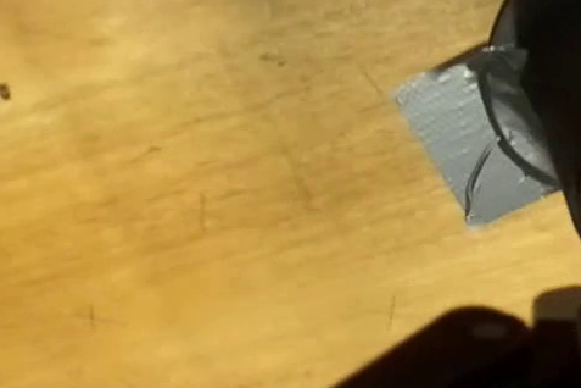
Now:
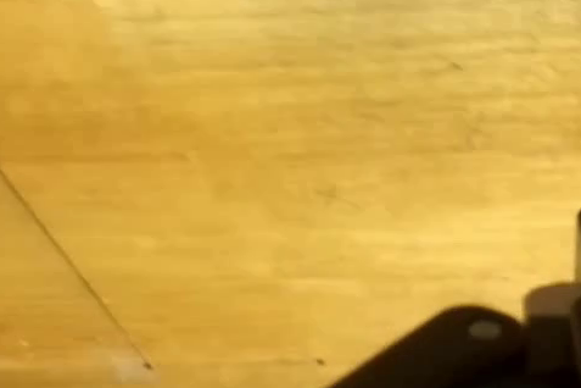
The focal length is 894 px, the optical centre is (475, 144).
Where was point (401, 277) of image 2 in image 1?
out of view
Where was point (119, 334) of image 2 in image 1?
out of view
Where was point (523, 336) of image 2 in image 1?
on the gripper
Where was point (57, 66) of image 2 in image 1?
out of view
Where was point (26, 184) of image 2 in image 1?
out of view
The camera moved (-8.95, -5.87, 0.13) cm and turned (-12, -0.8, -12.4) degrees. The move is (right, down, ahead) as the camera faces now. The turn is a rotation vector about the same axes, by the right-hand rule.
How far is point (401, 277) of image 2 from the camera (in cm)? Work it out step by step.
Match in image 1: out of view, so can't triangulate
Depth by eye ≈ 38.8 cm
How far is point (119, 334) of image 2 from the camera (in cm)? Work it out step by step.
Match in image 1: out of view, so can't triangulate
Depth by eye ≈ 42.8 cm
